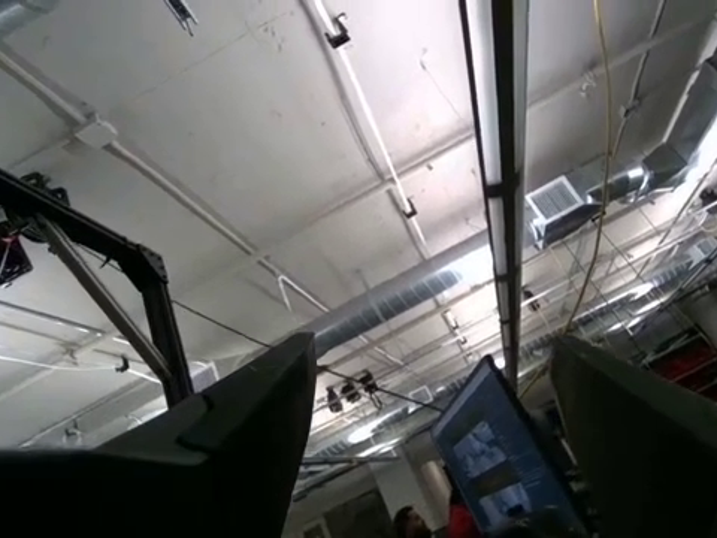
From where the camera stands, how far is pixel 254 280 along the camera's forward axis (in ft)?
11.761

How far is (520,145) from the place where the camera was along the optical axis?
1871 mm

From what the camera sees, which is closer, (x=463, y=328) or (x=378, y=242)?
(x=378, y=242)

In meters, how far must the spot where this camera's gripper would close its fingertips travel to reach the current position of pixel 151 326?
0.824

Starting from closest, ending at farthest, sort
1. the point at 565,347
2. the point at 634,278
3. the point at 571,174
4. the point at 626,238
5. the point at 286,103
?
the point at 565,347 → the point at 286,103 → the point at 571,174 → the point at 626,238 → the point at 634,278

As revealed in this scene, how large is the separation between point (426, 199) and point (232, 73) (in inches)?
66.38

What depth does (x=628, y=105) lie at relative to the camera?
132.26 inches

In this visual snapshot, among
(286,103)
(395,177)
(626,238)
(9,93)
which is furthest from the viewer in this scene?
(626,238)

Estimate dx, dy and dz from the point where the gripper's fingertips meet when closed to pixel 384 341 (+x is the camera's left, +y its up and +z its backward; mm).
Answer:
(-255, -712, -4788)

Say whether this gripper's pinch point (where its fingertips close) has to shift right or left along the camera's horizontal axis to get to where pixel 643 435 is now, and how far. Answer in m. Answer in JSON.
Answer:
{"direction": "right", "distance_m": 0.025}

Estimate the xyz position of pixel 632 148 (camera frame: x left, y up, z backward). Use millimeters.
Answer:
(-2274, 997, -3871)

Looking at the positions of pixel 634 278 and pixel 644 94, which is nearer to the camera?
pixel 644 94

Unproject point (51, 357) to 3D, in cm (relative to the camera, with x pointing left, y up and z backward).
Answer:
(207.3, -60.3, -340.1)

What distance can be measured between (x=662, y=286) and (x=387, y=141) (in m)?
4.480

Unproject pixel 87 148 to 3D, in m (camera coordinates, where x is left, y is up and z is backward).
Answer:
(1.224, 0.545, -2.269)

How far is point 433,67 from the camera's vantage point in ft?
8.285

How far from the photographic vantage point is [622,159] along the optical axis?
3.953 metres

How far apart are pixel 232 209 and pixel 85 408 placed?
2443mm

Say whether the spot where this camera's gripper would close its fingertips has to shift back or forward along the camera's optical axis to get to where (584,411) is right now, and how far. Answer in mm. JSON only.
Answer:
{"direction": "back", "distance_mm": 22}

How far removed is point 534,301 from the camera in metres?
5.245

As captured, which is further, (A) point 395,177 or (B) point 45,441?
(B) point 45,441

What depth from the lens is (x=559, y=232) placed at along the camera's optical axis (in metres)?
3.425

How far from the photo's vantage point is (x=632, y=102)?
331.2cm

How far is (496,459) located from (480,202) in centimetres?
283.4

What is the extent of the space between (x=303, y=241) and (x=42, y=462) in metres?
3.389

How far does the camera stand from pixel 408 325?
15.840 feet

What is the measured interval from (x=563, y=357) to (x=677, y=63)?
402.4cm
